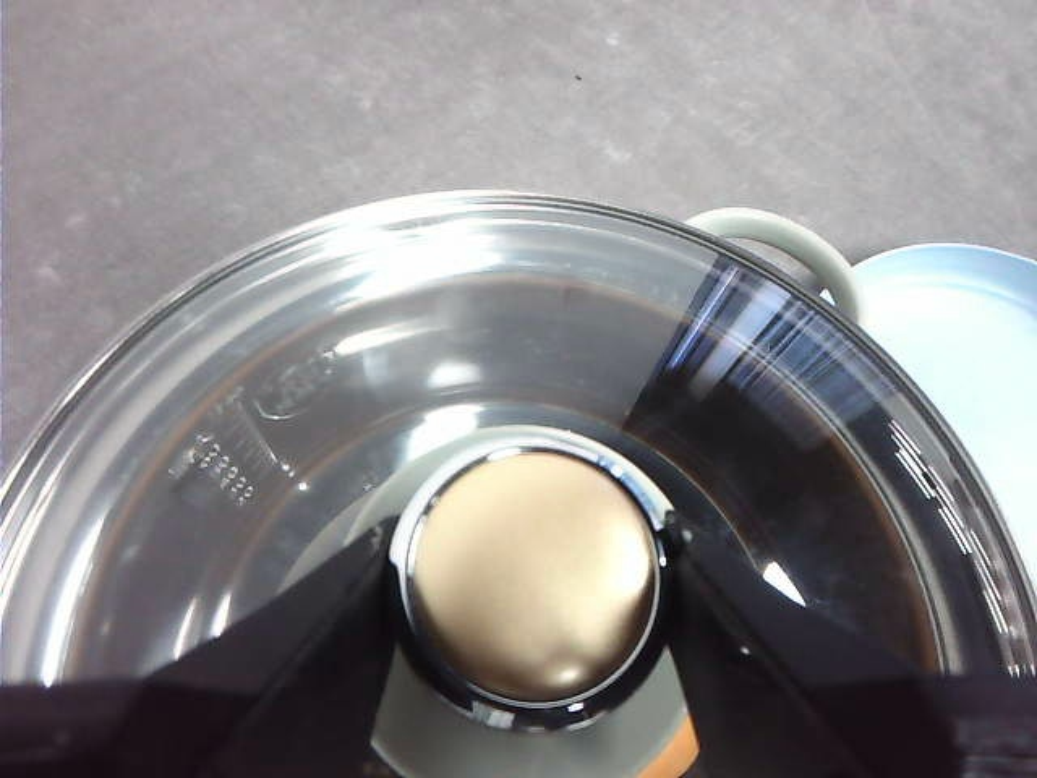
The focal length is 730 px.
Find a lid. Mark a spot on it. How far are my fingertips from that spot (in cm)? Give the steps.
Where the fingertips would meet: pixel (529, 538), depth ≈ 13.3 cm
Lid: pixel (397, 333), depth ≈ 19.5 cm
Ahead = object depth − fingertip depth = 19.5 − 13.3 = 6.2 cm
Right of the fingertips ≈ -3.5 cm
Down from the fingertips ≈ -4.2 cm
Straight-line distance = √(ahead² + right² + down²) = √(6.2² + (-3.5)² + (-4.2)²) = 8.3 cm
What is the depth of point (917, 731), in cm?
5.6
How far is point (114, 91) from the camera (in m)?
0.409
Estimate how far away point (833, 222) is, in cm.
40.2
